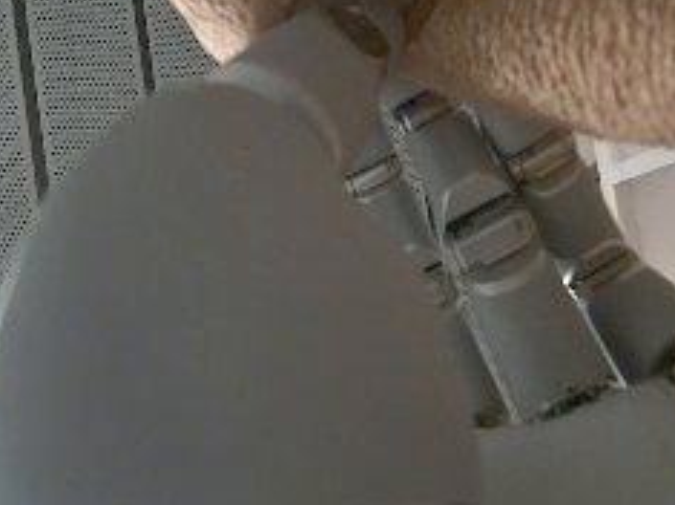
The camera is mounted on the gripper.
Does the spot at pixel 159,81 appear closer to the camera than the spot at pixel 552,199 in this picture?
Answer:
no
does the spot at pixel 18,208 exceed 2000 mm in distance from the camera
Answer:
no
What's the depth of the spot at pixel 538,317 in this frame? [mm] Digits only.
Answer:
109
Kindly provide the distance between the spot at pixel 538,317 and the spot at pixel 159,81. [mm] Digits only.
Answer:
1211
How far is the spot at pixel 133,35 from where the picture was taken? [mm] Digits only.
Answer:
1210
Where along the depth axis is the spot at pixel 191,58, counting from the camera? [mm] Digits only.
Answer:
1261
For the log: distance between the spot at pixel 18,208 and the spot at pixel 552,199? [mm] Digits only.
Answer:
1109
